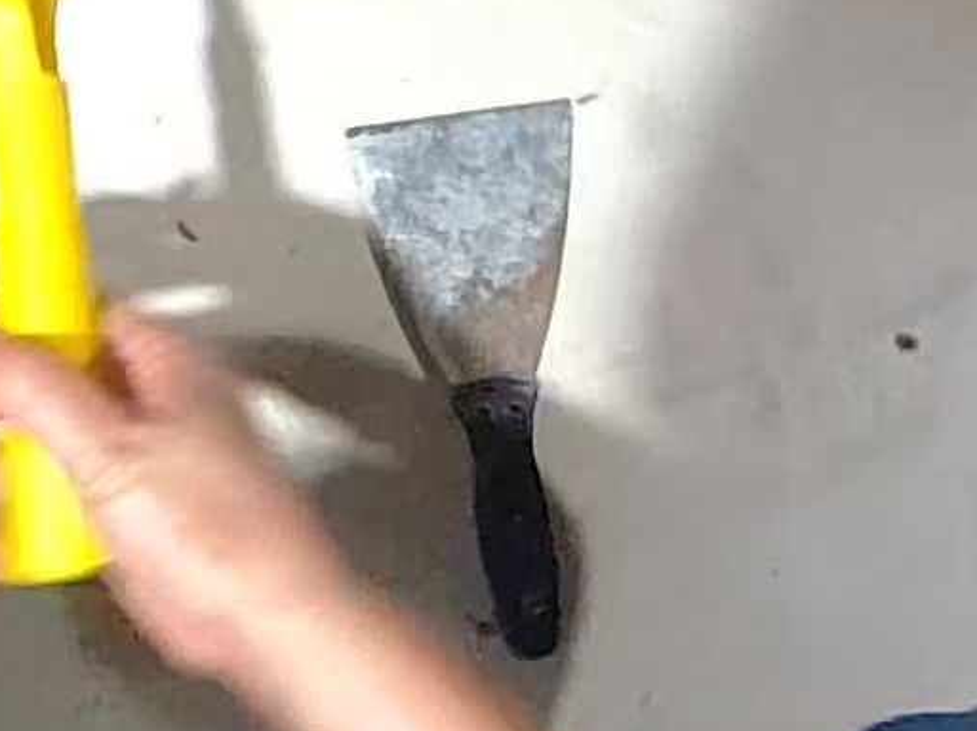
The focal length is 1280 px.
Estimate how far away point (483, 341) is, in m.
0.538
